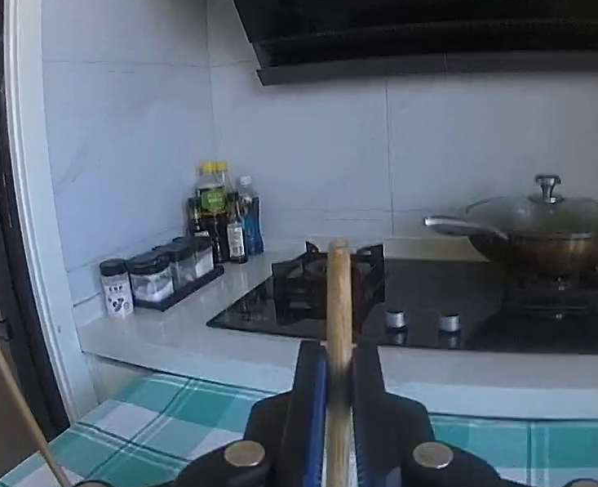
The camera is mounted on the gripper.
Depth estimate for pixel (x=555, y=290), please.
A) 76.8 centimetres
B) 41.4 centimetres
A) 76.8 centimetres
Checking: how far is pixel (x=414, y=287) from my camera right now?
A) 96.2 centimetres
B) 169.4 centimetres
A) 96.2 centimetres
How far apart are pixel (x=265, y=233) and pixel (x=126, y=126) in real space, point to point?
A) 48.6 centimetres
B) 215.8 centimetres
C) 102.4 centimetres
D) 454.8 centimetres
A) 48.6 centimetres
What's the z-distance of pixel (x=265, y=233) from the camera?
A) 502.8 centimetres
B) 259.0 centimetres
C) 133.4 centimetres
C) 133.4 centimetres
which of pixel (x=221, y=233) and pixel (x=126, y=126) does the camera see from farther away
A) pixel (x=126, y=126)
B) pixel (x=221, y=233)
B) pixel (x=221, y=233)
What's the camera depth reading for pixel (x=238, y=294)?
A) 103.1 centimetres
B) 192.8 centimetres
A) 103.1 centimetres
